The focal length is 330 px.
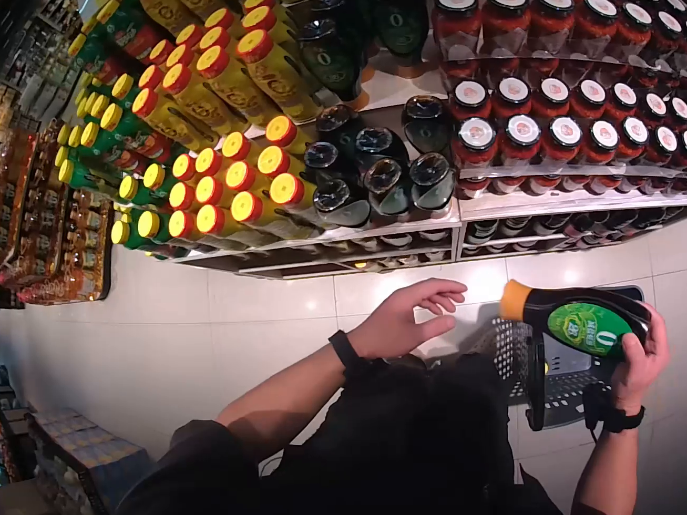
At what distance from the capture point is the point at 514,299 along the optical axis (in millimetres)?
377

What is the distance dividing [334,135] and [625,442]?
67.4 cm

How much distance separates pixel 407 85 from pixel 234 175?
35.6 cm

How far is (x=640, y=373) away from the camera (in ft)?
0.784

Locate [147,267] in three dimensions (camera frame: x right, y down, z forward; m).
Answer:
(-1.481, 0.070, 2.121)

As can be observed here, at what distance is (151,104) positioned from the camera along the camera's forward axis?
48.6 centimetres

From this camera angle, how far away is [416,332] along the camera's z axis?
0.374m

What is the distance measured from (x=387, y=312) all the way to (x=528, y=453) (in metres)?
1.450

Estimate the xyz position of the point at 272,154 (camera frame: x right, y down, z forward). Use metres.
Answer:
(-0.126, -0.173, 0.531)

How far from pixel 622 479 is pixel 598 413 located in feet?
0.373

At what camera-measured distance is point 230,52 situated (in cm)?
45.3

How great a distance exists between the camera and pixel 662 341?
23.9 cm

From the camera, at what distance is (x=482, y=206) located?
24.72 inches

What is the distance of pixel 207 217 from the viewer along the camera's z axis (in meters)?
0.574

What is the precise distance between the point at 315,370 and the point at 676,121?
0.779 metres

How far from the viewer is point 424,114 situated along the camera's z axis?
1.570 ft

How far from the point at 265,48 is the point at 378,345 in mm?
449

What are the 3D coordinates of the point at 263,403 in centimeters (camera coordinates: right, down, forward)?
(-10.4, 17.5, 36.3)
